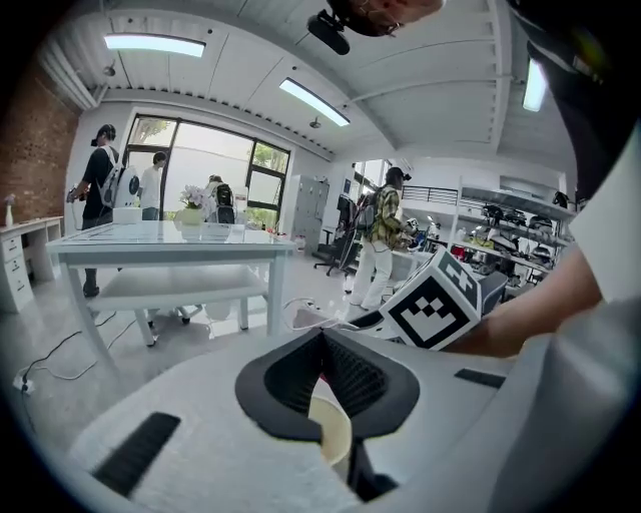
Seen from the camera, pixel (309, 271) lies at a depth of 2.654 m.
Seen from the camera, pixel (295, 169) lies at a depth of 3.417 m.
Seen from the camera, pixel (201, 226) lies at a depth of 0.592 m.
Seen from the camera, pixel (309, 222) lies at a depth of 3.593 m.
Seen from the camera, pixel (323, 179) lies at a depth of 3.507 m.
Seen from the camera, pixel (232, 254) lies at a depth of 0.410 m.
